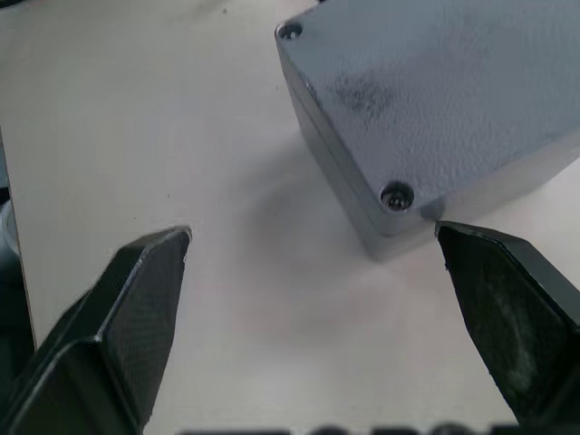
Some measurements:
Which is the far one, pixel (533, 410) or pixel (292, 188)? pixel (292, 188)
which is nearer, pixel (118, 376) or pixel (539, 56) pixel (118, 376)
How far is pixel (534, 33) from where the picture was taken, in mm? around 96 mm
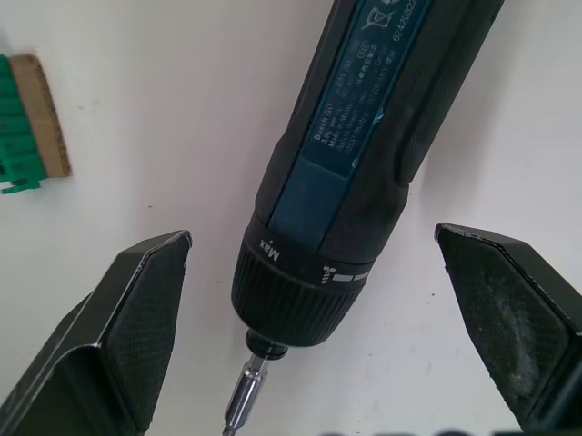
which is nearer, pixel (324, 94) or pixel (105, 284) pixel (105, 284)
How far is pixel (500, 367) from where the picture was taken, in mm? around 76 mm
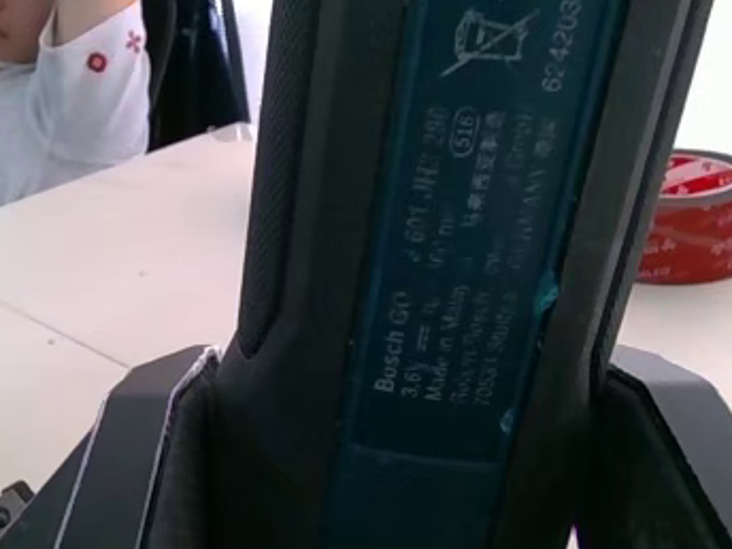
which is nearer, pixel (311, 107) or pixel (150, 75) pixel (311, 107)
How far is pixel (635, 120) from where the picture was taken, in mm? around 65 mm
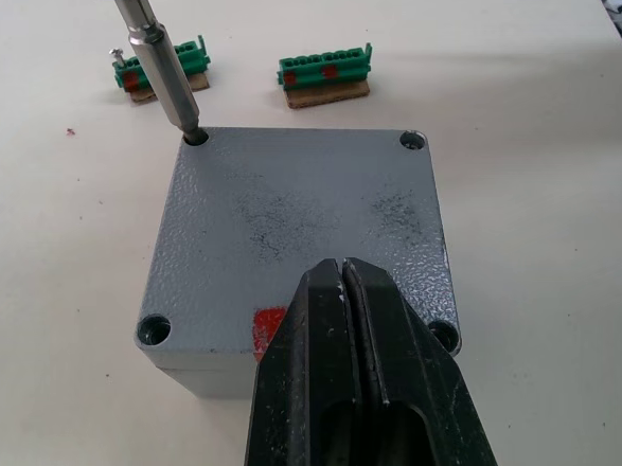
which is nearer, pixel (444, 261) or pixel (22, 340) pixel (444, 261)
How far is pixel (445, 265) from where the picture was taken, in mm? around 104 mm
